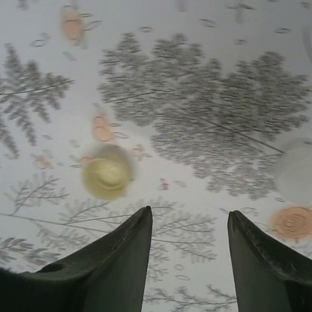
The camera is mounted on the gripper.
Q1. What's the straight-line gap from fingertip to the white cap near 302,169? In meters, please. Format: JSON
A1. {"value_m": 0.081}

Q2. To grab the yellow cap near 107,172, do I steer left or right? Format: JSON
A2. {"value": "left"}

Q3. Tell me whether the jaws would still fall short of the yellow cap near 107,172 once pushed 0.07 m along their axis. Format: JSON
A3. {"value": false}

